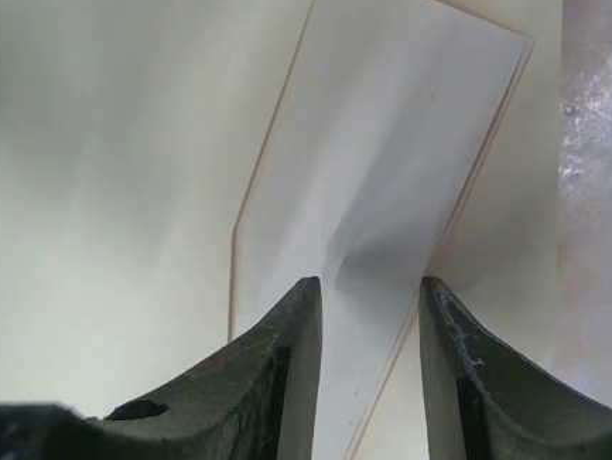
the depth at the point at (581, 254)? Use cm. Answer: 14.2
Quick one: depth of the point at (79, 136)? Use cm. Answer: 16.6
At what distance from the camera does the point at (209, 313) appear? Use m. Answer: 0.182
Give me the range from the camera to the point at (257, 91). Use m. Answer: 0.146
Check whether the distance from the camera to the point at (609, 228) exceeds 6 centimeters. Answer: yes
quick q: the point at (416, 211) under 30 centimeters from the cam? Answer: yes
